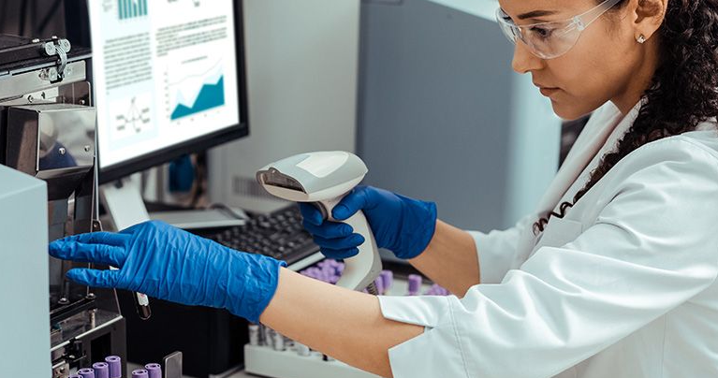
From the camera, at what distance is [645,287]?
1053 mm

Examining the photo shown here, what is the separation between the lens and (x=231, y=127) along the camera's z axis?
5.69ft

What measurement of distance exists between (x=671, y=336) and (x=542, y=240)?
0.19 m

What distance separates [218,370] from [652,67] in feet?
2.26

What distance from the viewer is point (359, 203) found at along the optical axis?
1.33m

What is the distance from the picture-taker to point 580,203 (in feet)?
4.00

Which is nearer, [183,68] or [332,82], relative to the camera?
[183,68]

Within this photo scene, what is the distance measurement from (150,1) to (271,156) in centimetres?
51

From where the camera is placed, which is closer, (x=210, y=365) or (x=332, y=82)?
(x=210, y=365)

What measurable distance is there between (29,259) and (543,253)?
0.52 meters

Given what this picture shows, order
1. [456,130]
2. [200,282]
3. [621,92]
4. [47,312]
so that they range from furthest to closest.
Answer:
[456,130], [621,92], [200,282], [47,312]

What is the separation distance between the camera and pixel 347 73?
6.19ft

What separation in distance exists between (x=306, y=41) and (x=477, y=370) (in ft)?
3.28

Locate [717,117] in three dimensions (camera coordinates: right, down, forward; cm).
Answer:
(39, -8, 112)

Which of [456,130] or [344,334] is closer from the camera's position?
[344,334]

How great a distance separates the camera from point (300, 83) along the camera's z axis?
6.32ft

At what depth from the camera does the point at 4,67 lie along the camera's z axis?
91 centimetres

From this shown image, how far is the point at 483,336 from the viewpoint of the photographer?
3.35 ft

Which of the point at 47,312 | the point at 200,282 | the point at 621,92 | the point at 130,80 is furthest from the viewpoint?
the point at 130,80

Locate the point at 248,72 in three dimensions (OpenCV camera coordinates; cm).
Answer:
(-21, -22, 197)

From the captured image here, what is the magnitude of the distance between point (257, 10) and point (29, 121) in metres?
1.05

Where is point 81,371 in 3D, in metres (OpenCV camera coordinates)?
(-0.26, 0.17, 1.00)

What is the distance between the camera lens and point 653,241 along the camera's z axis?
1049mm
